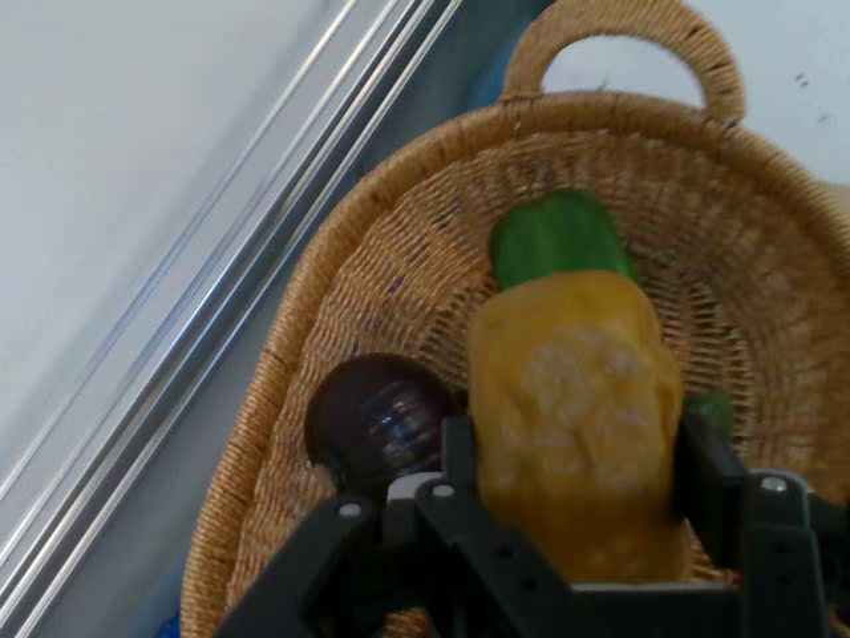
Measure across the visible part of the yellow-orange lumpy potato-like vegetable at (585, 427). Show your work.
True span ≈ 4.2 cm
Edge pixels: (476, 434), (677, 423)
Span in the image = √((677 − 476)² + (434 − 423)²) = 201 px
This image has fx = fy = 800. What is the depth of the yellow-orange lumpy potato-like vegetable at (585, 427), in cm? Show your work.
Distance from the camera = focal length × true span ÷ span in the image = 800 × 4.2 ÷ 201 = 16.7 cm
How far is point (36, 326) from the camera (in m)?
0.543
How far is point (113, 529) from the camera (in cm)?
53.7
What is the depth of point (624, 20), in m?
0.340
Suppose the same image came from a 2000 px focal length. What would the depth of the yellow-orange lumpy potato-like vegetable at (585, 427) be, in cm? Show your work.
Distance from the camera = focal length × true span ÷ span in the image = 2000 × 4.2 ÷ 201 = 41.8 cm
